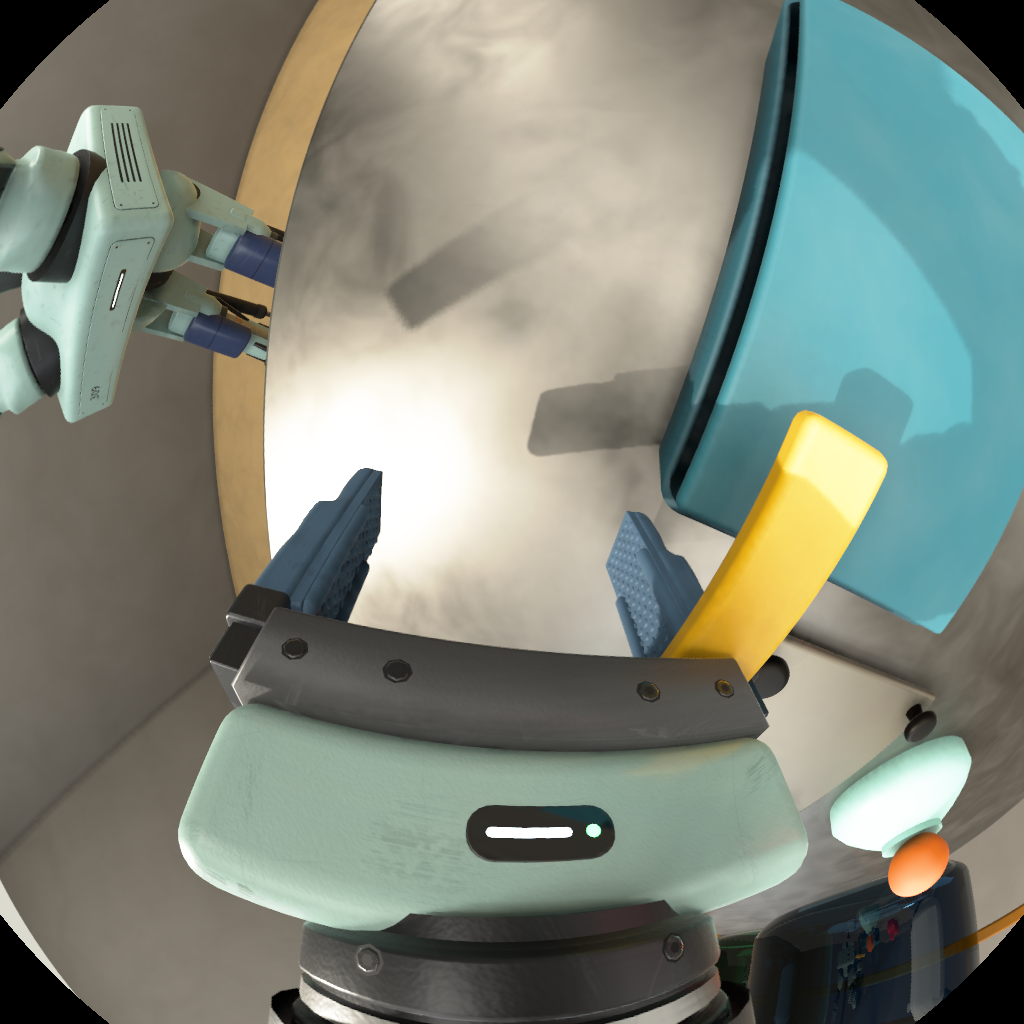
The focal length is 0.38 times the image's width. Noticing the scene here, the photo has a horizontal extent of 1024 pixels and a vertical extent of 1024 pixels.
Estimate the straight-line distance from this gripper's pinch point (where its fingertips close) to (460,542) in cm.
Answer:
6.4

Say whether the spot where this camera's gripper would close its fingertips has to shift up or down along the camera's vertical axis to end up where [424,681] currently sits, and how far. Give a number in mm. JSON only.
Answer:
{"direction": "down", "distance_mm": 23}

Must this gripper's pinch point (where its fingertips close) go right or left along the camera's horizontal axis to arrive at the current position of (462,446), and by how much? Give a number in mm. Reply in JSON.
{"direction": "left", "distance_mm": 20}

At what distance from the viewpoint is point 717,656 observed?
7.4cm

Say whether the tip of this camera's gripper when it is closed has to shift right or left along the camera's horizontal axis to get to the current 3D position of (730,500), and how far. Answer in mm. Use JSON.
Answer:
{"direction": "right", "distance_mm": 64}

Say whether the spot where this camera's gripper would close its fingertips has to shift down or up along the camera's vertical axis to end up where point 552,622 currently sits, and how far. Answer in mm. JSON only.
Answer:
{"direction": "down", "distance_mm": 58}

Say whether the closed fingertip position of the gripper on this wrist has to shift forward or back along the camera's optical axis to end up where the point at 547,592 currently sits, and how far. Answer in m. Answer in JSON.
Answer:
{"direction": "forward", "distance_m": 0.051}

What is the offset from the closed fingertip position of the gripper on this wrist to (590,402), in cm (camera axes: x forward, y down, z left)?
(0.7, -5.0, -3.7)

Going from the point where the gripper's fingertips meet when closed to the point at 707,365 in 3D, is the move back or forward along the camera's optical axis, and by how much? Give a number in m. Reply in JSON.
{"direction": "back", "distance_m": 0.056}

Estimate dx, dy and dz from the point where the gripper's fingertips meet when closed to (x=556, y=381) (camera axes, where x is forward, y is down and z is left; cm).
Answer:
(0.9, -6.0, -2.3)

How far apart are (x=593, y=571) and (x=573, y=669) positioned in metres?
0.130

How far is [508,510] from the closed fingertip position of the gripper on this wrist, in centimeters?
4.1

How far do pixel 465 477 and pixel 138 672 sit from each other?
7.916 ft

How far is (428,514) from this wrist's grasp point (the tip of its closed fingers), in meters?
0.072

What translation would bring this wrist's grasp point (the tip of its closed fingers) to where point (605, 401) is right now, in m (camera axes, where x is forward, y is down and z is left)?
(0.005, -0.050, -0.044)

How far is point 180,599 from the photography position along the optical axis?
1.542 metres

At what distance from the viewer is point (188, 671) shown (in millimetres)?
1665

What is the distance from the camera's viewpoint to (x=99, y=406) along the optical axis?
349mm

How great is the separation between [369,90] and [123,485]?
6.001ft

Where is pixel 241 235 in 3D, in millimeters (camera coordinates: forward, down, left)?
(360, -388, 380)
